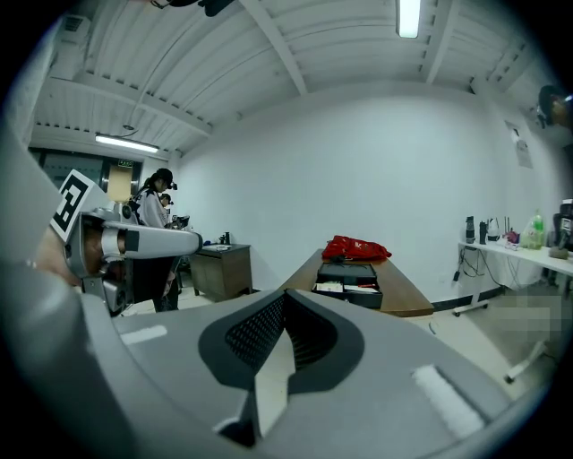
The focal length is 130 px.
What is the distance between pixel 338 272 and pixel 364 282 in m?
0.115

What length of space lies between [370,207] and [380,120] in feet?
3.226

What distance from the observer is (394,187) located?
42.54 inches

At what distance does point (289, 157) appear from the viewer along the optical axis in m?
1.495

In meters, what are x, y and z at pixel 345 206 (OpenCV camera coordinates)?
(0.583, -0.198, 1.286)

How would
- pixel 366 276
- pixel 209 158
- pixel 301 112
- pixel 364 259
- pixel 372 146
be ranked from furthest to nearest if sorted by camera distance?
pixel 209 158, pixel 301 112, pixel 372 146, pixel 364 259, pixel 366 276

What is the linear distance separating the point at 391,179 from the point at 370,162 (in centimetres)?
27.0

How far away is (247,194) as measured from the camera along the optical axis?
1761 millimetres

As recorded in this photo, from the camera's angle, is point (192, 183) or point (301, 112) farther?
point (192, 183)

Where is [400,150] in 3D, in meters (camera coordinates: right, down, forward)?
(1.144, -0.767, 1.017)

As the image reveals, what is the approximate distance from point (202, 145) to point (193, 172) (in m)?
0.573

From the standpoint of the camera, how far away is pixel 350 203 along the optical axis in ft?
4.145

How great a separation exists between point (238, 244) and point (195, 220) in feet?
4.021

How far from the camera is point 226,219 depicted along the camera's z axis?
1.952 metres

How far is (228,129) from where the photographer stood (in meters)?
1.915

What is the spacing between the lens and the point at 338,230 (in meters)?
1.322

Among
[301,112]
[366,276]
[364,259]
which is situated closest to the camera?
[366,276]

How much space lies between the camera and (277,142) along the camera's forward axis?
154.9 centimetres

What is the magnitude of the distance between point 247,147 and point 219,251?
146.2 centimetres

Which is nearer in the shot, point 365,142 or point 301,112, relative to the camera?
point 365,142

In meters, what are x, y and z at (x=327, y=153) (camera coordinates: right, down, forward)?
(0.434, -0.781, 1.324)

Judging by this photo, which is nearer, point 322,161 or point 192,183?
point 322,161

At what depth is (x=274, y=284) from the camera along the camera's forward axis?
5.401 feet
